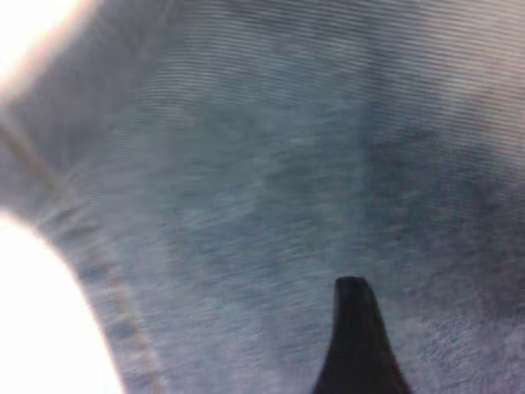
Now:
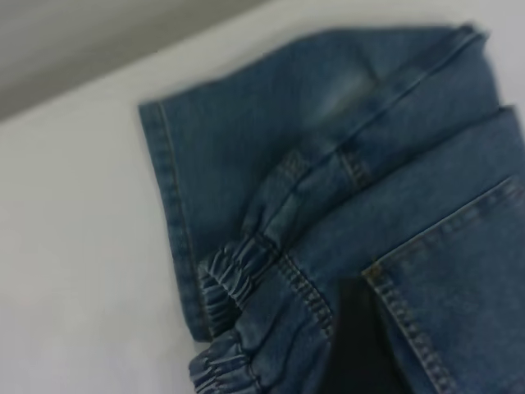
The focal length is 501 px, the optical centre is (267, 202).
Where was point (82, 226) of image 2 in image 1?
out of view
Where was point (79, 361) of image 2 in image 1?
out of view
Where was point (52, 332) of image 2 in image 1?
out of view
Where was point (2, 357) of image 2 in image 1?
out of view
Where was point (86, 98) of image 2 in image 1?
out of view
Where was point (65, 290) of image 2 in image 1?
out of view
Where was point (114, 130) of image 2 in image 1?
out of view
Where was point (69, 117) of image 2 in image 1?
out of view
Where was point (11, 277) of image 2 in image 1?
out of view
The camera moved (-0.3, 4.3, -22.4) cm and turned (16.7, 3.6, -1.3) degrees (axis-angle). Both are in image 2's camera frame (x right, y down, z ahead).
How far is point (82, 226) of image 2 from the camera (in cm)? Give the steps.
Match in image 1: out of view, so can't triangulate
Estimated depth ≈ 38.1 cm
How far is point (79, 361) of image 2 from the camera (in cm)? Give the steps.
Match in image 1: out of view, so can't triangulate
Estimated depth ≈ 37.9 cm
